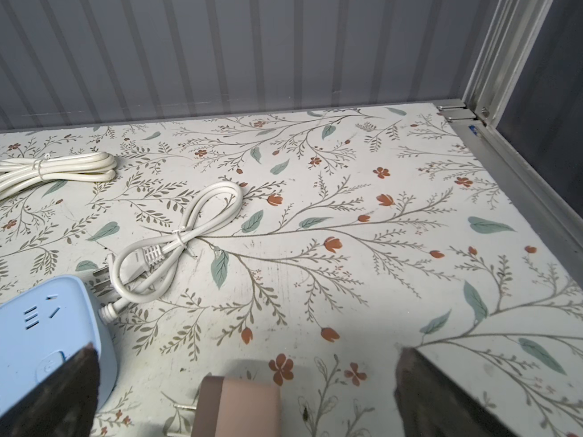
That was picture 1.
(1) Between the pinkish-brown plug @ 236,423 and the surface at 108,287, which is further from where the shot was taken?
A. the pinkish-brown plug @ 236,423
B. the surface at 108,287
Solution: B
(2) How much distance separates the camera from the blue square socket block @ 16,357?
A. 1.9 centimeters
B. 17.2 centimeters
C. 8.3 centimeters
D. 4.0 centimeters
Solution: B
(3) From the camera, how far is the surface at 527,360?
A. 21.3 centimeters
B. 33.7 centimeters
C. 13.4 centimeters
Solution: A
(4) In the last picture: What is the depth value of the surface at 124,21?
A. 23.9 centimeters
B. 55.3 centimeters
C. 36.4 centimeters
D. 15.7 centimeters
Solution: C
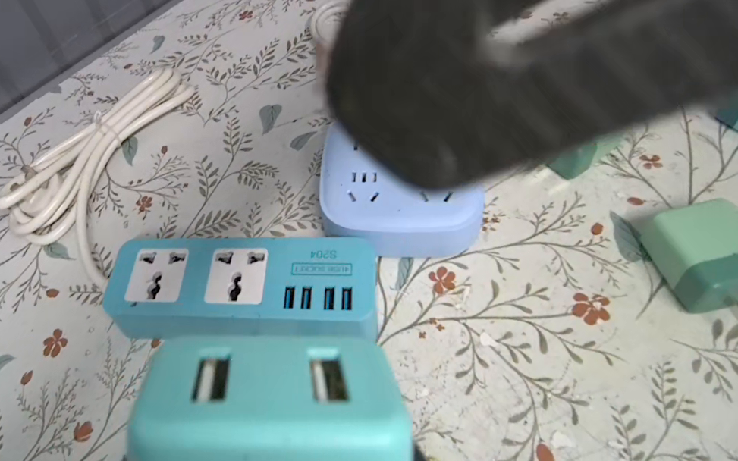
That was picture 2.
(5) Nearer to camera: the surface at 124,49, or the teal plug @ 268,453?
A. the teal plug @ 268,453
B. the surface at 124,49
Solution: A
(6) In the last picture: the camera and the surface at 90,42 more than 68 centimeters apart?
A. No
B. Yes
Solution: A
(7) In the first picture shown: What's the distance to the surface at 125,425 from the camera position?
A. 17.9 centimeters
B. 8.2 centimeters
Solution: A
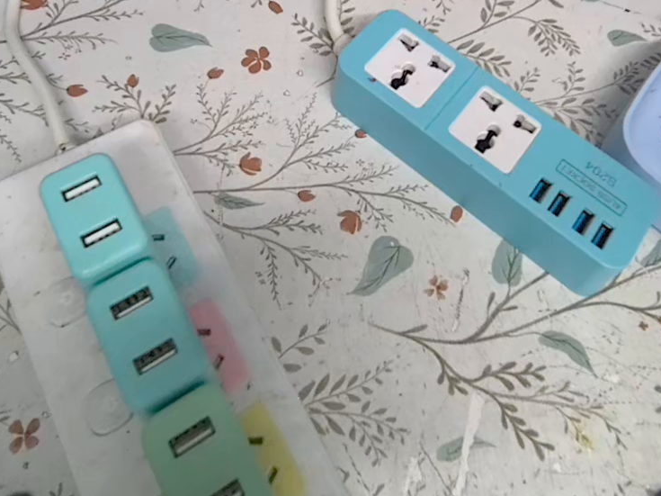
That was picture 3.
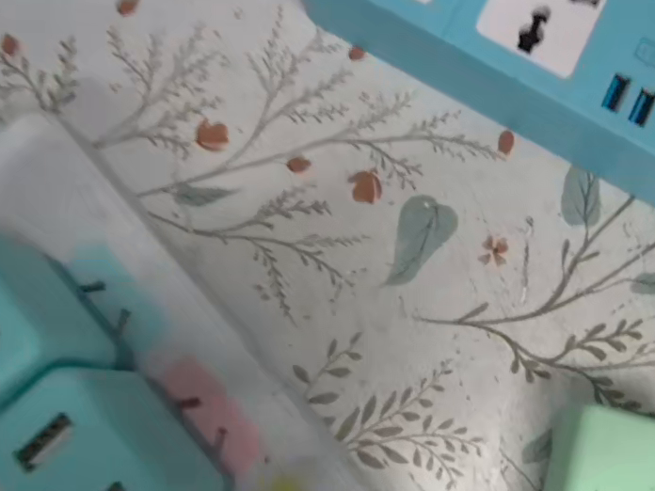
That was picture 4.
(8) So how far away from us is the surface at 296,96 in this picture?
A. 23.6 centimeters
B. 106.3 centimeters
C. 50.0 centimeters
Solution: A
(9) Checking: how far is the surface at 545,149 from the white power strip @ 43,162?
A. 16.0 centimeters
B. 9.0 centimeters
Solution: A
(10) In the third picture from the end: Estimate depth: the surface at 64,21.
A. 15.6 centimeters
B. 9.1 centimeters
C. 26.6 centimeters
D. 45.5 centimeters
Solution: D
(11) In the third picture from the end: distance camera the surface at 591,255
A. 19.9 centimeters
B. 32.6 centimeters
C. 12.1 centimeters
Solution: B
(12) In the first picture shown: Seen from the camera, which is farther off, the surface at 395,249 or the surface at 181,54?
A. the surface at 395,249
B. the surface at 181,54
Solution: B
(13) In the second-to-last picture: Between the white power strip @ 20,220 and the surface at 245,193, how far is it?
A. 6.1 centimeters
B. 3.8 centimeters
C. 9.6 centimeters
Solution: C
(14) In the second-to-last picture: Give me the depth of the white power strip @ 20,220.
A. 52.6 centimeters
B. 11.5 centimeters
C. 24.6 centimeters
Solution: C
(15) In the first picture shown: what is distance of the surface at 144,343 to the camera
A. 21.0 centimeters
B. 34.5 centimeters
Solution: A
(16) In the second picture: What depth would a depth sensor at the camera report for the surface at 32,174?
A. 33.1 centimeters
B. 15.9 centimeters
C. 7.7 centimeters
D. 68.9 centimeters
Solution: A
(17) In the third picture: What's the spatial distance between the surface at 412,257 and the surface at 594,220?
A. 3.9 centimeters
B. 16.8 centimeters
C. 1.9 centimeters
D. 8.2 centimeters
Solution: D
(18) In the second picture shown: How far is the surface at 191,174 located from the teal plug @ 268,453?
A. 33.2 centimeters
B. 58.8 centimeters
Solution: A
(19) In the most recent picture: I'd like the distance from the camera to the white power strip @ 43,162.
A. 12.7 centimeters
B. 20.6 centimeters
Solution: B
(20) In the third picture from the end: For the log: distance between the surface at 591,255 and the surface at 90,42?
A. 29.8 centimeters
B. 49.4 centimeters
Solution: B
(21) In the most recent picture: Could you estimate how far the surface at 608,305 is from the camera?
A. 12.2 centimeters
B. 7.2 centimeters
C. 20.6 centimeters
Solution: C
